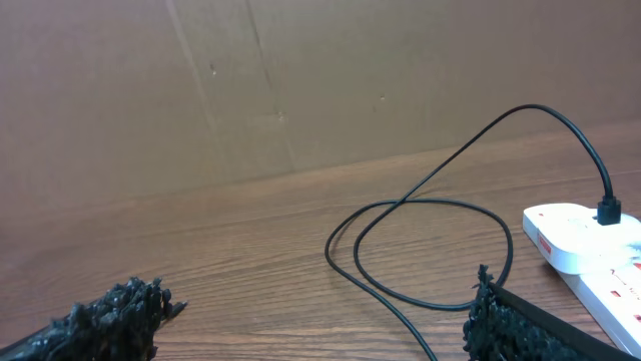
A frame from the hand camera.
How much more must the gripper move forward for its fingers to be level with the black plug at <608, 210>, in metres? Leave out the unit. 0.152
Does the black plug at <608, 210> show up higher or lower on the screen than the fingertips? Higher.
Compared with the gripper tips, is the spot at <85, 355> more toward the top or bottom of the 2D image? Bottom.
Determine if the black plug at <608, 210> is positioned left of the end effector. No.
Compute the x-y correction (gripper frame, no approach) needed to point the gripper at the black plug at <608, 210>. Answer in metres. 0.229 to the right, 0.057 down
